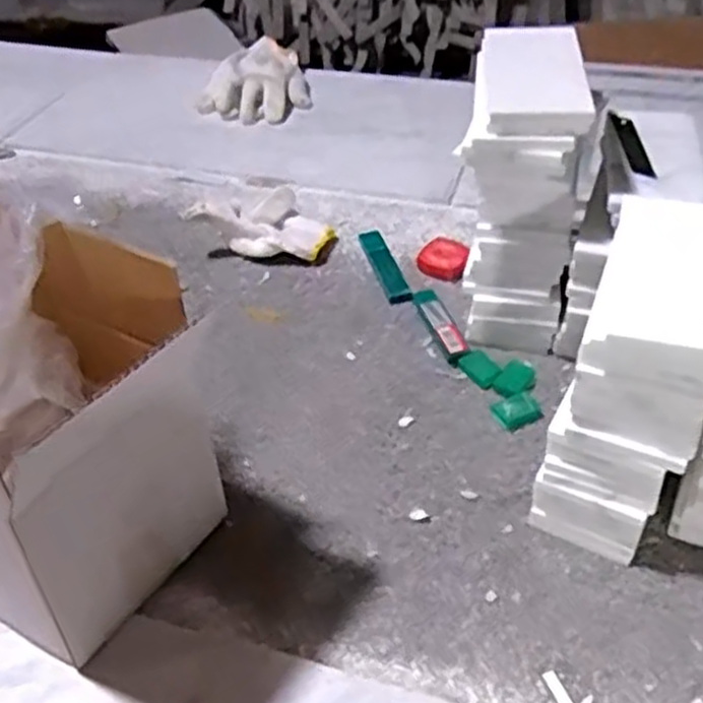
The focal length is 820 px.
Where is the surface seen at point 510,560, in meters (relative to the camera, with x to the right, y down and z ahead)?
(0.115, 0.151, 0.600)

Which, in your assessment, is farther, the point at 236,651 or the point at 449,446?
the point at 449,446

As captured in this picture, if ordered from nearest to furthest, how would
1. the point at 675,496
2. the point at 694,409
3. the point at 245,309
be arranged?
1. the point at 694,409
2. the point at 675,496
3. the point at 245,309

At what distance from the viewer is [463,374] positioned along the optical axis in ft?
2.471

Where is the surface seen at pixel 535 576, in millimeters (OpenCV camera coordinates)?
(131, 160, 591)

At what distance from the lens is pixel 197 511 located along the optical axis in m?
0.593

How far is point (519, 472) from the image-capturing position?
0.656 meters

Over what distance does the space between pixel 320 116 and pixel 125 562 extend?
81.3 centimetres

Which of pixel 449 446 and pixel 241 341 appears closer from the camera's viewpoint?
pixel 449 446

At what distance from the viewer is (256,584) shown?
1.931 feet

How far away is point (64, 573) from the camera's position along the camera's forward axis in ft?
1.651

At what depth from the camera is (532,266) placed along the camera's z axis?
2.325 ft

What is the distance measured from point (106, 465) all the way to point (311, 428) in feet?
0.760

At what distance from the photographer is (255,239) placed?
886 millimetres

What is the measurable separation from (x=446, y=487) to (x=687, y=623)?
19.2cm

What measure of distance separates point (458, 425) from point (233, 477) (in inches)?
7.65

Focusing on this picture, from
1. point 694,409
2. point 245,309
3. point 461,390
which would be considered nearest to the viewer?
point 694,409

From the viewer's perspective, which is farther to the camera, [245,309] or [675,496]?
[245,309]

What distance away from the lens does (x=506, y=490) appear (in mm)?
646

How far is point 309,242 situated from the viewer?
0.906 meters

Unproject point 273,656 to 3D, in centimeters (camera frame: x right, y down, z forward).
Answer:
(-5.1, 20.1, 54.7)

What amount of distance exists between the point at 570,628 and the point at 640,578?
0.069 metres

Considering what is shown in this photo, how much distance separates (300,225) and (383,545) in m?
0.430
